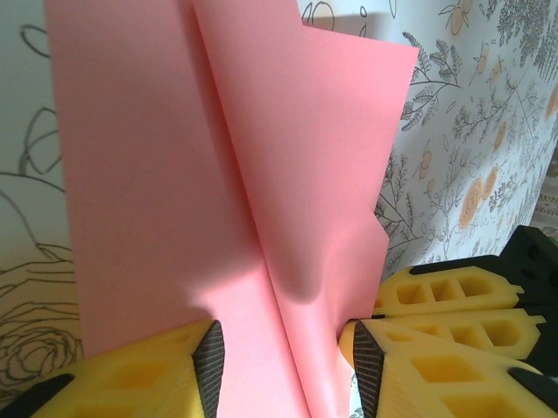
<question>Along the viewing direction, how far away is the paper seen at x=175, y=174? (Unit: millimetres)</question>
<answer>About 72 mm from the camera.</answer>
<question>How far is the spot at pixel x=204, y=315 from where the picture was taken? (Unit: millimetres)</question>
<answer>Its depth is about 90 mm.</answer>
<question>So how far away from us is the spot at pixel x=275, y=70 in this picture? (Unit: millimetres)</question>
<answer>78 mm or so.</answer>
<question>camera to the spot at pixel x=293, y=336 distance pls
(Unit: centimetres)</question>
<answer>11.8 cm or so.</answer>
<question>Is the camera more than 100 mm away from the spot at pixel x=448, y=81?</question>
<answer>yes</answer>
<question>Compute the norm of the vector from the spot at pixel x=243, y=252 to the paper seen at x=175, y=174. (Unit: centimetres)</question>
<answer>It's about 3.1 cm.</answer>
